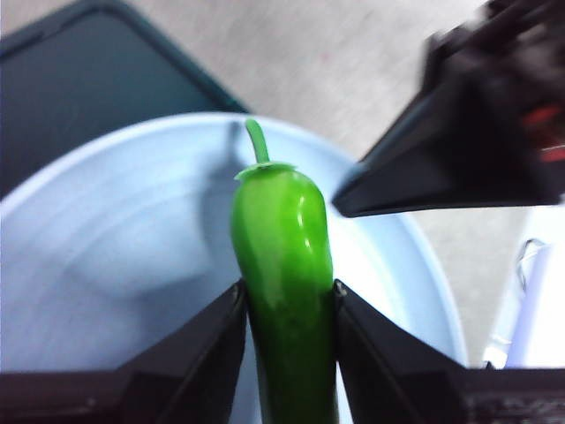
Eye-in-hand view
In the comparison between the surface at (515, 18) and the surface at (257, 307), the closer to the camera is the surface at (257, 307).
Along the camera's viewing axis, the surface at (480, 210) is 37.5 centimetres out.
Of the two, the surface at (382, 60) and the surface at (99, 397), the one nearest the camera is the surface at (99, 397).
The depth of the surface at (539, 105) is 14.4 centimetres.
The z-distance from the camera to the surface at (173, 196) is 20.3 centimetres.
The surface at (539, 105) and the surface at (480, 210) are 25.0 centimetres apart.
